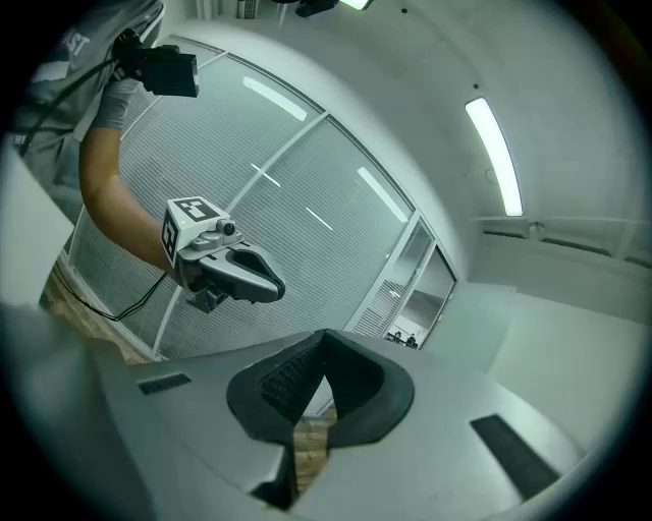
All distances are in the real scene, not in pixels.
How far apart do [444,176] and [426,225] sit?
0.816m

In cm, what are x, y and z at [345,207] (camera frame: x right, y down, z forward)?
(15.6, -39.4, 117.8)

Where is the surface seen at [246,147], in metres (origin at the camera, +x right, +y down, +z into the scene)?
(-0.569, -0.780, 0.882)

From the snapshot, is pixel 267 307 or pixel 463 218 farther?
pixel 463 218

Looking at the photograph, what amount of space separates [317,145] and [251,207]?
703 mm

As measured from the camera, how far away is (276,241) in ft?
3.362

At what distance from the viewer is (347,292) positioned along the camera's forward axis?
1249 millimetres

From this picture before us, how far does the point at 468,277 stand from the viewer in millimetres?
1997

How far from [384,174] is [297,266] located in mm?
1122

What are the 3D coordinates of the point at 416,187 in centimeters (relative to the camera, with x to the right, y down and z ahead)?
(94.5, -72.7, 140.3)

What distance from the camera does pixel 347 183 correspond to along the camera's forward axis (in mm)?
1165

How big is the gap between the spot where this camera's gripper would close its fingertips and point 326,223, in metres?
1.073

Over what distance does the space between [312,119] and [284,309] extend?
60.13 inches

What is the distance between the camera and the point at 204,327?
0.891 metres

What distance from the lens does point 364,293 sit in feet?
4.285

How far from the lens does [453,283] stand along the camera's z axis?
1.926m

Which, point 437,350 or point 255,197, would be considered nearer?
point 255,197

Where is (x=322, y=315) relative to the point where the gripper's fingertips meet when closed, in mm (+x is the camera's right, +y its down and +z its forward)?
(-23, 425, 1085)

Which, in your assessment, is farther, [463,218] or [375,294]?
[463,218]

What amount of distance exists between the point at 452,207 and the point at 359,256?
5.293 feet

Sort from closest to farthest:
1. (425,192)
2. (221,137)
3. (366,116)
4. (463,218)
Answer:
(221,137) → (366,116) → (425,192) → (463,218)

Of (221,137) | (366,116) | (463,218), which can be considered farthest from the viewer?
(463,218)

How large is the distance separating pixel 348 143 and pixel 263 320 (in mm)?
1576

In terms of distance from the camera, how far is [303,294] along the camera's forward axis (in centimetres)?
112.1

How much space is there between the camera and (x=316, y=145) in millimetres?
1047

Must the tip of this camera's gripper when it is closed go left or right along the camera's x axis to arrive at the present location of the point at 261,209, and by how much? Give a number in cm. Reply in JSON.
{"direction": "left", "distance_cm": 43.1}

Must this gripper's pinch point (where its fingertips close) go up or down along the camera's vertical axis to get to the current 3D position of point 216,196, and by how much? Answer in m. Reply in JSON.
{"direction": "up", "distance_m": 0.451}
